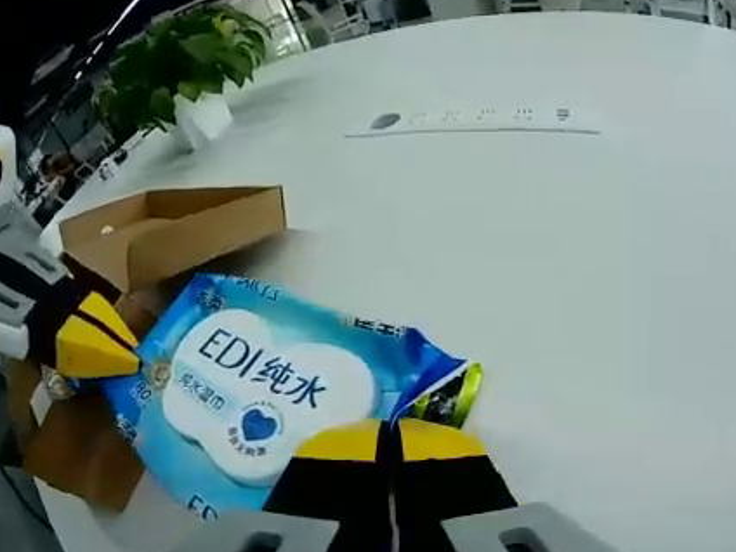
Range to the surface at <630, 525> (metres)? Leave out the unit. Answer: 0.103
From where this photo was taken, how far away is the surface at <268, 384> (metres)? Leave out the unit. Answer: 0.152
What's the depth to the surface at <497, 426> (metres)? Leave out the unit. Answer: 0.164
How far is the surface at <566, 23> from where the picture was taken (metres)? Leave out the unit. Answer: 0.519
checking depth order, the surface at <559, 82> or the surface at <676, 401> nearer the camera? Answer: surface at <676, 401>
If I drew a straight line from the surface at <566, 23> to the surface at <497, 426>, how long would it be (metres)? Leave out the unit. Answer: 0.753
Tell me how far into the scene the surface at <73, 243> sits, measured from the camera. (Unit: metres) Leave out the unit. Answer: 0.369
